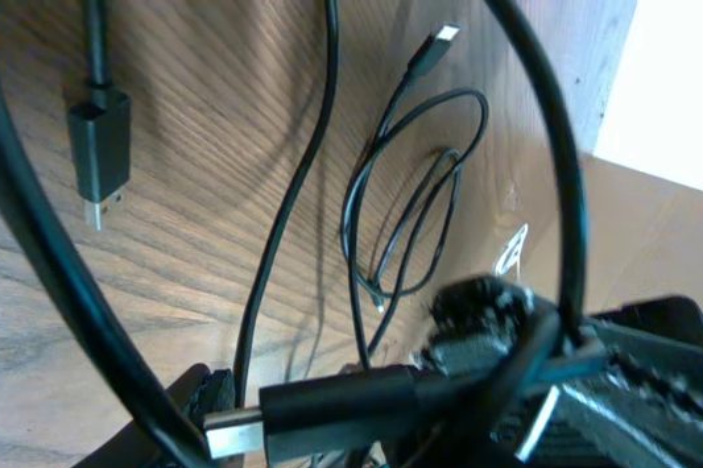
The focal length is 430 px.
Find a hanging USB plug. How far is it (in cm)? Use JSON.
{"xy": [100, 146], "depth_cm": 11.6}
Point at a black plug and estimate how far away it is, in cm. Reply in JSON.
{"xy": [335, 401], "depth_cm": 7.8}
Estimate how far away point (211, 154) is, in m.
0.154
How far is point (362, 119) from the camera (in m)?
0.214
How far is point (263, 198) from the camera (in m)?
0.186
